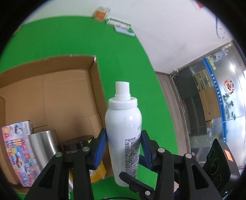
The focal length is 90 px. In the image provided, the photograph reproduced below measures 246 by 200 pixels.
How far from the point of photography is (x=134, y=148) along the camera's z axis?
0.328ft

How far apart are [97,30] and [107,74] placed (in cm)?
31.1

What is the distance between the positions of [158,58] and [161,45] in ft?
1.07

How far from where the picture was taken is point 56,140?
156 millimetres

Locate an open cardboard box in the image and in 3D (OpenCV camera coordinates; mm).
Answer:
(95, 80), at (-85, -77, 270)

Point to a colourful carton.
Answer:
[16,153]

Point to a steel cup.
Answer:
(43, 146)

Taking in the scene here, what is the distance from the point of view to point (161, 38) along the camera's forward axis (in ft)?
2.63

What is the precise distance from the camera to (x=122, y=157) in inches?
3.88

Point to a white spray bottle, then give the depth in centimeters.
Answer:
(123,120), 9.0 centimeters

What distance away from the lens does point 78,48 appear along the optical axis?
11.95 inches

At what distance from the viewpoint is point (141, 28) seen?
631 mm

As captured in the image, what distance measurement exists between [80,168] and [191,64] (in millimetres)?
2276

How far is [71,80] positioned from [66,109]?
9.5 cm

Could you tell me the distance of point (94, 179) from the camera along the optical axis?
0.506ft

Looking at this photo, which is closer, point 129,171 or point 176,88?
point 129,171

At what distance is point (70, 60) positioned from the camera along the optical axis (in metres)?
0.23

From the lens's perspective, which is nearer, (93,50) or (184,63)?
(93,50)

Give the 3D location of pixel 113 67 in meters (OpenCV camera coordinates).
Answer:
(-0.043, -0.161, 0.370)

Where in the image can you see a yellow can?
(98, 171)

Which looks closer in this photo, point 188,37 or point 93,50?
point 93,50

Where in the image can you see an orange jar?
(100, 13)

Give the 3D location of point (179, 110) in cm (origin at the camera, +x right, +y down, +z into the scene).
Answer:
(135.6, 11.8, 198.0)
